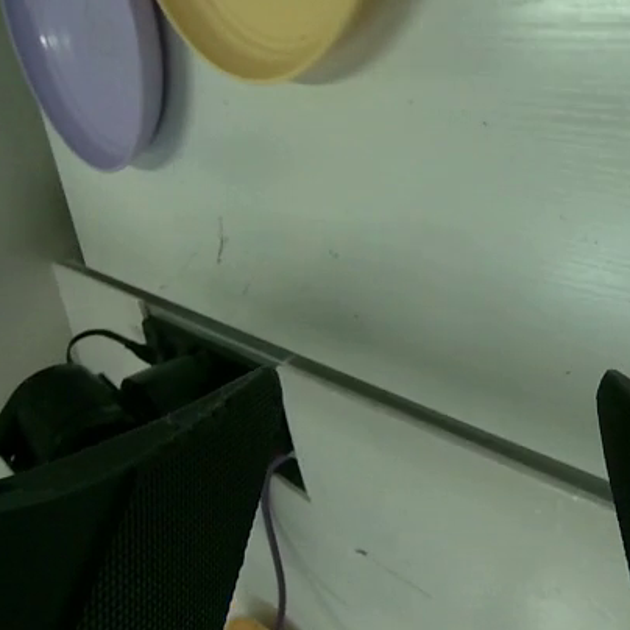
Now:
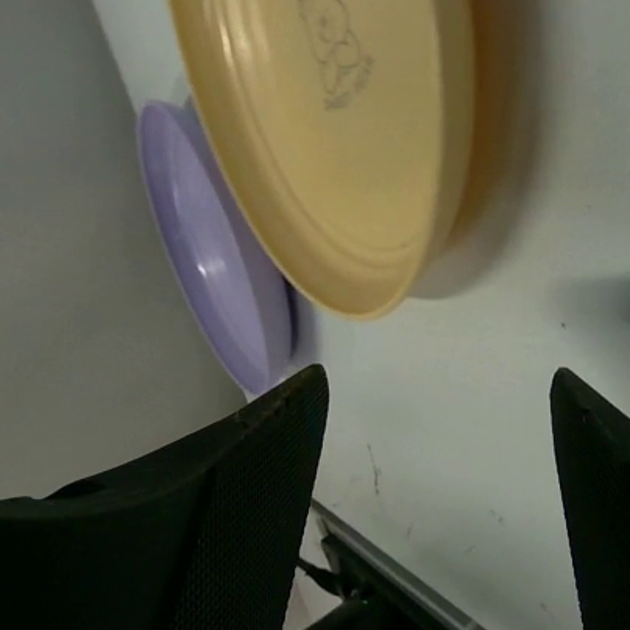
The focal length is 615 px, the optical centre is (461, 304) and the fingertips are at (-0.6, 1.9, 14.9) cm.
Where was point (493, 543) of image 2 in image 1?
[326, 277]
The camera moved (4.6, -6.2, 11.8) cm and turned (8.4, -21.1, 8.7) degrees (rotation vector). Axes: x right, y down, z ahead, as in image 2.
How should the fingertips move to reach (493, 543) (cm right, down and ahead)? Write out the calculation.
Match in image 1: (326, 277)
Lens distortion: small
Corrected for the turn = (326, 277) rotated by (-8.4, 21.1, -8.7) degrees = (559, 371)
Parallax in y = 371 - 543 = -172 px
Pixels from centre = 371 - 304 = 67 px
Depth = (focal length * move down - pixels from centre * move ahead) / parallax = (615 * (-6.2) - 67 * 11.8) / (-172) = (-3813 - 790.6) / (-172) = -4603.6 / (-172) = 26.8 cm
Right of the camera = (x - centre x) * depth / focal length = (493 - 461) * 26.8 / 615 = 1.4 cm
Down from the camera = (y - centre y) * depth / focal length = (543 - 304) * 26.8 / 615 = 10.4 cm
Offset = (right, down, depth) - fingertips = (1.4, 10.4, 26.8) - (-0.6, 1.9, 14.9) = (2.0, 8.5, 11.9) cm
Would closing now pinch that exact spot? no
